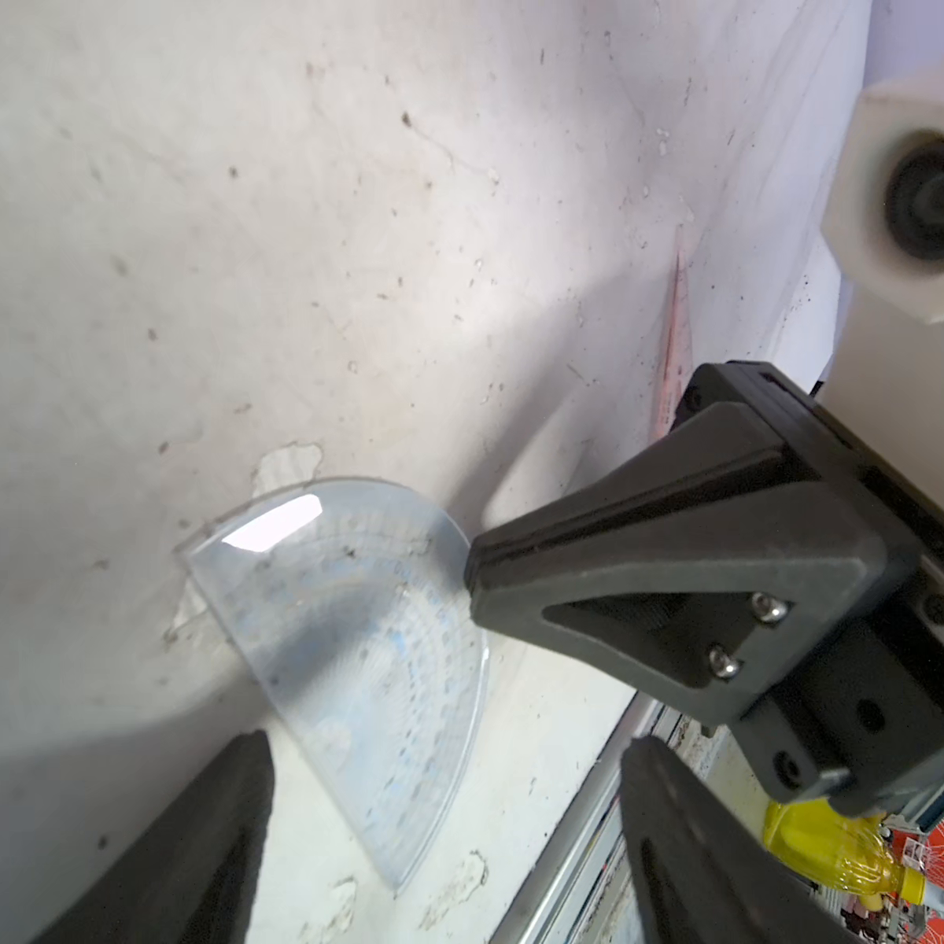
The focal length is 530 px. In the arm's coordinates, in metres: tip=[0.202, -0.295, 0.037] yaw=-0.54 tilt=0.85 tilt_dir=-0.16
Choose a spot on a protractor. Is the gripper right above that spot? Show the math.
Protractor: pixel (353, 654)
Going straight down, the gripper lands at: (362, 701)
Error right in the image ≈ -0.002 m
Error up in the image ≈ 0.011 m
Image right, in the arm's axes = (cos(yaw), sin(yaw)) = (cos(-0.54), sin(-0.54)) = (0.858, -0.514)
Image up, in the arm's axes = (-sin(yaw), cos(yaw)) = (0.514, 0.858)
Move = error right × image right + error up × image up = -0.002 × (0.858, -0.514) + 0.011 × (0.514, 0.858) = (0.004, 0.010) m
Goal = tip + move = (0.202, -0.295) + (0.004, 0.010) = (0.206, -0.285) m
Length of the move = √(0.004² + 0.010²) = 0.011 m
Lined up (within 0.02 m)? 0.011 < 0.02, so yes
